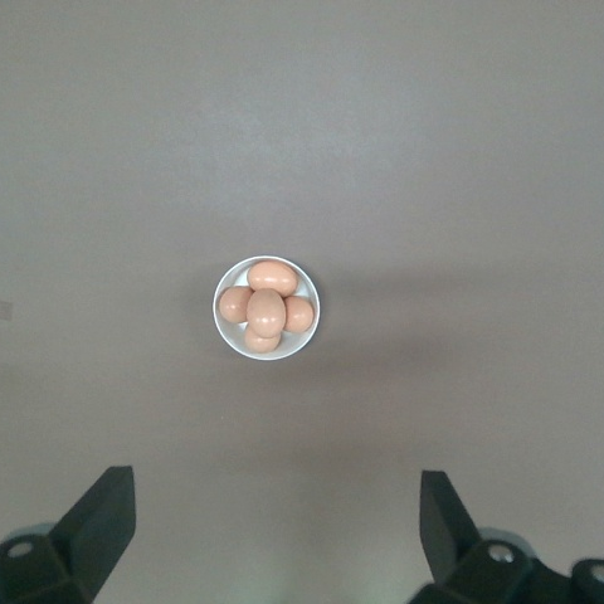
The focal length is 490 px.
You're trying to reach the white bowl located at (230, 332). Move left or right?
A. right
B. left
B.
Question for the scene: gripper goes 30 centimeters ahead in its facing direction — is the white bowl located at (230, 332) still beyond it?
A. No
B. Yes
B.
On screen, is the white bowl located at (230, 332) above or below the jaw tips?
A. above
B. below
A.
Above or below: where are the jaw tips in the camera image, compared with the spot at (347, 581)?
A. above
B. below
A.
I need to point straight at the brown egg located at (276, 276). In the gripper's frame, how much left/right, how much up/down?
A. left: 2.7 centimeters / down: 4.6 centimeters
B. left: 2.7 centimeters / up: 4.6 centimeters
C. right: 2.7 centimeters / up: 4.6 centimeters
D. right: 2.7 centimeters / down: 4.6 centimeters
B.
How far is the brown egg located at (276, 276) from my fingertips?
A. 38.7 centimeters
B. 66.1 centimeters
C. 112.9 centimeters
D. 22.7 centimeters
A.
